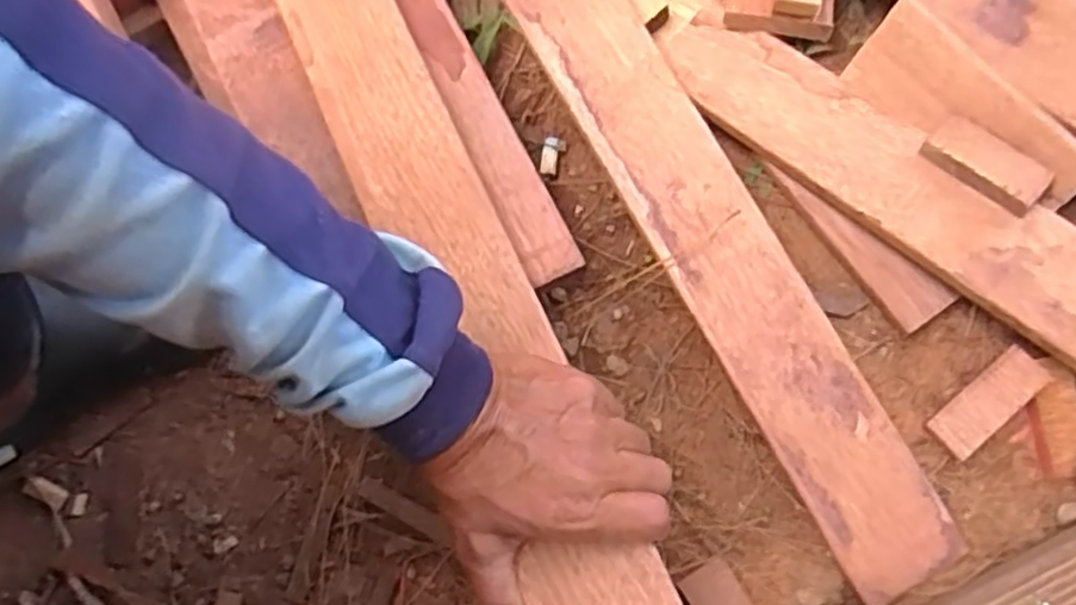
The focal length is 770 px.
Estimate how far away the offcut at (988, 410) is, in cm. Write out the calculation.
Endpoints: (942, 446), (1038, 360)
Physical size ~ 7.1 cm
Size in pixels = sqrt((1038 - 942)**2 + (446 - 360)**2) = 129 px
Depth = focal length * physical size / size in pixels = 770 * 7.1 / 129 = 42.4 cm
